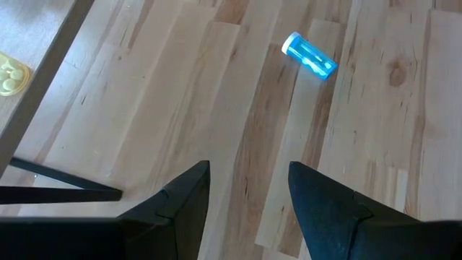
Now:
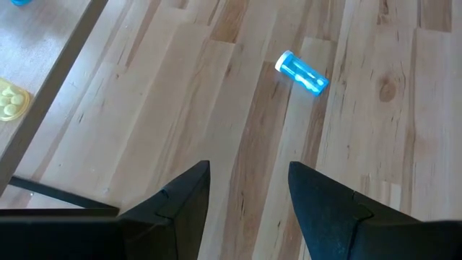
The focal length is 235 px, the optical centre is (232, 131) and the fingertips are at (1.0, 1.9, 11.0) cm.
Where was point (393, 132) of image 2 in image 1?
[402, 117]
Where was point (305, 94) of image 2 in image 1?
[312, 78]
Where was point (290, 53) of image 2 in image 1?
[297, 35]
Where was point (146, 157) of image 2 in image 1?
[149, 141]
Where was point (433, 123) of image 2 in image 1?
[444, 108]
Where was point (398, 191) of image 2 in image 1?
[404, 177]
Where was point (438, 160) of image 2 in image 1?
[447, 146]
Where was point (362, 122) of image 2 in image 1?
[370, 107]
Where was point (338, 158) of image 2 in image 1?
[345, 143]
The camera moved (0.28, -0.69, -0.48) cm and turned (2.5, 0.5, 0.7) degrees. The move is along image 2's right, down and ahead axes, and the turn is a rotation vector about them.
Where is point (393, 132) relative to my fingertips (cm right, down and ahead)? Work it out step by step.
In image 1: (402, 117)
Lens distortion: small
Corrected for the turn = (402, 117) rotated by (-2.5, -0.5, -0.7) degrees = (398, 125)
Shift in y = 125 - 132 = -7 px, too small to triangulate
Estimated depth ~ 26.2 cm
Right of the camera ~ 18.2 cm
Down from the camera ~ 0.1 cm
Offset = (right, down, depth) - fingertips = (18.2, 0.1, 26.2) - (1.0, 1.9, 11.0) = (17.2, -1.8, 15.2) cm
Is that point where the fingertips would close? no
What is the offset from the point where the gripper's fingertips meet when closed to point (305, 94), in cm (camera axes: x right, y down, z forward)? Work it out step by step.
In image 1: (312, 78)
Lens distortion: small
Corrected for the turn = (312, 78) rotated by (-2.5, -0.5, -0.7) degrees = (308, 88)
Shift in y = 88 - 94 = -6 px, too small to triangulate
Estimated depth ~ 28.6 cm
Right of the camera = (x - centre x) * depth / focal length = (305 - 232) * 28.6 / 235 = 8.9 cm
Down from the camera = (y - centre y) * depth / focal length = (94 - 131) * 28.6 / 235 = -4.5 cm
Offset = (right, down, depth) - fingertips = (8.9, -4.5, 28.6) - (1.0, 1.9, 11.0) = (7.9, -6.4, 17.6) cm
Is that point where the fingertips would close? no
